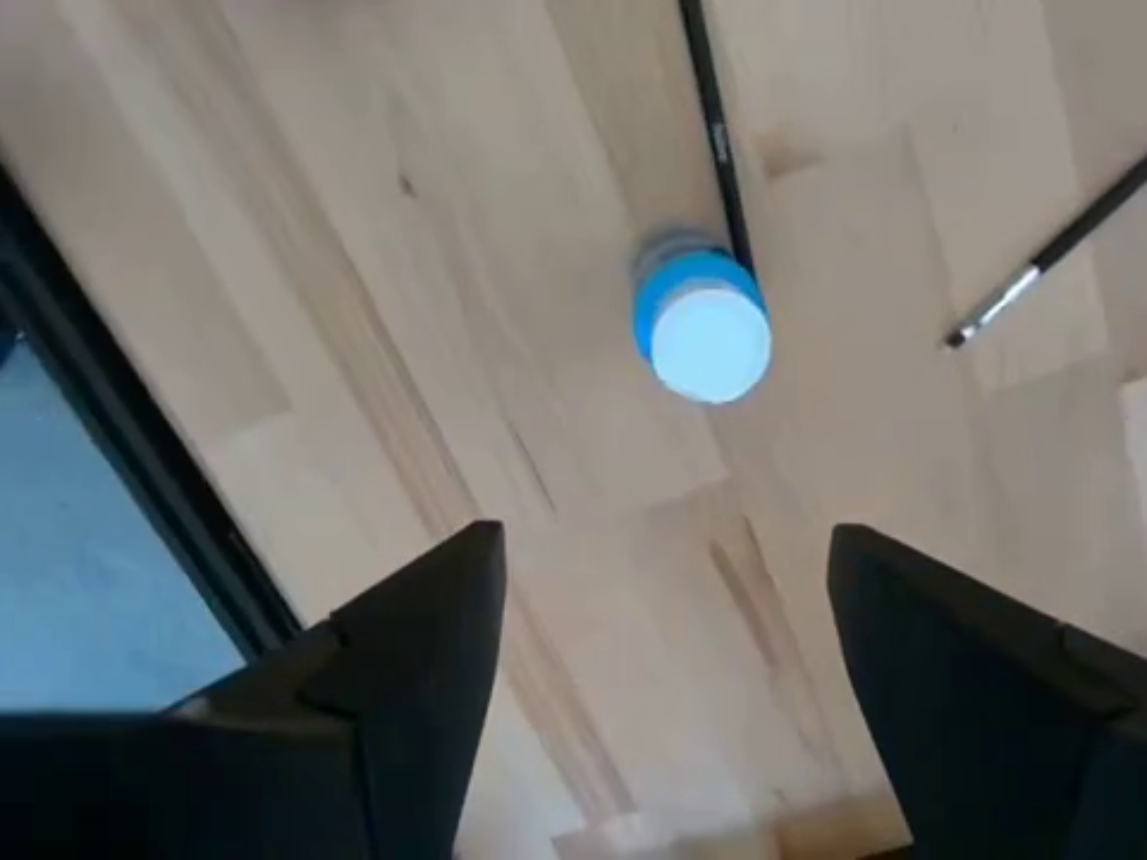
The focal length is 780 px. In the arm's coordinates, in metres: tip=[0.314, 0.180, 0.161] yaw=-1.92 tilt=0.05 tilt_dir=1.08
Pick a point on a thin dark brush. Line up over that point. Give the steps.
Thin dark brush: at (713, 139)
Where the gripper would land: (664, 393)
Error right in the picture ≈ 0.017 m
Error up in the picture ≈ 0.056 m
Picture right, in the arm's axes = (cos(yaw), sin(yaw)) = (cos(-1.92), sin(-1.92)) = (-0.342, -0.940)
Picture up, in the arm's axes = (-sin(yaw), cos(yaw)) = (0.940, -0.342)
Move = error right × picture right + error up × picture up = 0.017 × (-0.342, -0.940) + 0.056 × (0.940, -0.342) = (0.047, -0.035) m
Target = tip + move = (0.314, 0.180) + (0.047, -0.035) = (0.361, 0.145) m
Distance to move = √(0.047² + (-0.035)²) = 0.059 m
Lined up before moving (within 0.02 m)? 0.059 ≥ 0.02, so no
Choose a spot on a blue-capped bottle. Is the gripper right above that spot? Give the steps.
Blue-capped bottle: at (701, 333)
Where the gripper would land: (664, 393)
Error right in the picture ≈ 0.008 m
Error up in the picture ≈ 0.014 m
Picture right, in the arm's axes = (cos(yaw), sin(yaw)) = (cos(-1.92), sin(-1.92)) = (-0.342, -0.940)
Picture up, in the arm's axes = (-sin(yaw), cos(yaw)) = (0.940, -0.342)
Move = error right × picture right + error up × picture up = 0.008 × (-0.342, -0.940) + 0.014 × (0.940, -0.342) = (0.010, -0.012) m
Target = tip + move = (0.314, 0.180) + (0.010, -0.012) = (0.324, 0.168) m
Distance to move = √(0.010² + (-0.012)²) = 0.016 m
Lined up (within 0.02 m)? 0.016 < 0.02, so yes
